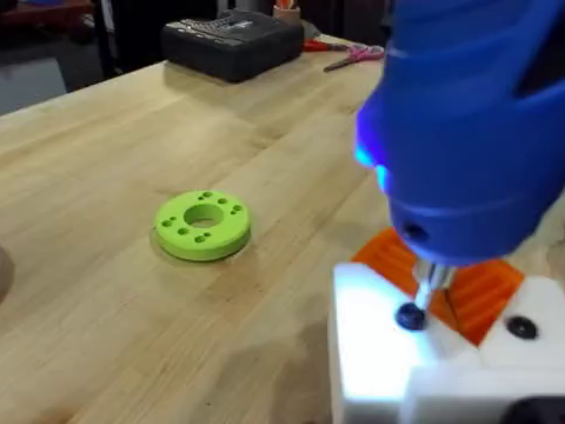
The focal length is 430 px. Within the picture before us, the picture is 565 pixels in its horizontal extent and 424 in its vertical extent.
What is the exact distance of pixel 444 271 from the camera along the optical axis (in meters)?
0.147

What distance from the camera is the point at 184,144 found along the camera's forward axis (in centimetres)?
56.2

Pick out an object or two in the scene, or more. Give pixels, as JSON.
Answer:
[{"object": "dark screw", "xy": [412, 317]}, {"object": "white holder", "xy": [459, 359]}]

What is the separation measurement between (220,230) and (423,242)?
0.289 m

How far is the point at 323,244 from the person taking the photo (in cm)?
42.3

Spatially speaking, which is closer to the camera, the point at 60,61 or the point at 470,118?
the point at 470,118

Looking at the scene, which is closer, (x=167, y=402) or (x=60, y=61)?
(x=167, y=402)

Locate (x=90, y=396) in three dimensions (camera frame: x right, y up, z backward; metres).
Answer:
(-0.126, -0.121, -0.291)

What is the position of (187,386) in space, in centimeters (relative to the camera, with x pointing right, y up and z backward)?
(-6.4, -12.0, -29.9)

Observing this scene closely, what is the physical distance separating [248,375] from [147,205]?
224 millimetres

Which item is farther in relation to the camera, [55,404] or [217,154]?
[217,154]

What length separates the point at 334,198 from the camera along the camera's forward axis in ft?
1.600

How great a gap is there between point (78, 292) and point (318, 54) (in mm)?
705

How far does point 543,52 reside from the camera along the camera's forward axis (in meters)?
0.087

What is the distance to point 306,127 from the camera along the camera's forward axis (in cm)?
62.4

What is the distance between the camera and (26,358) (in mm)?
311

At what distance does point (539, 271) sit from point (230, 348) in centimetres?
31.0

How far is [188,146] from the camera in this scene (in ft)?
1.828
